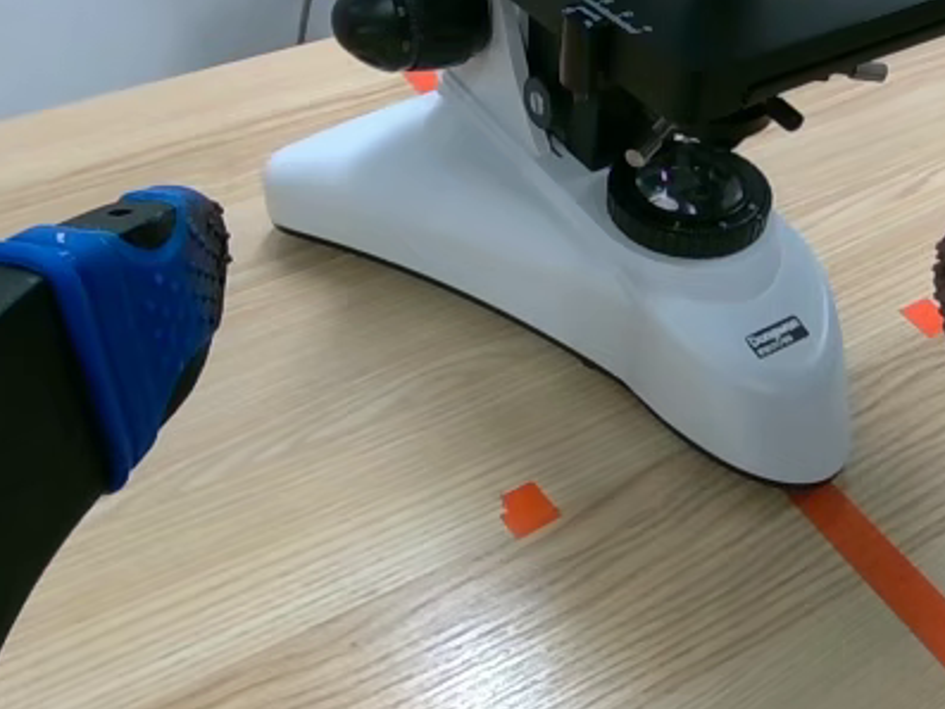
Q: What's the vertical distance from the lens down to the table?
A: ~0.305 m
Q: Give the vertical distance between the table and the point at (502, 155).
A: ~0.067 m
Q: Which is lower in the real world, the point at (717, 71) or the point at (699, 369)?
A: The point at (699, 369)
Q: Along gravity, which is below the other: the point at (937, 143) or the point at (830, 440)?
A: The point at (937, 143)
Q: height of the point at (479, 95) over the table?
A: ~0.085 m
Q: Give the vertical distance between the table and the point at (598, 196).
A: ~0.074 m
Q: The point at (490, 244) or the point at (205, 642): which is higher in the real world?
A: The point at (490, 244)
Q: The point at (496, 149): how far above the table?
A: ~0.067 m
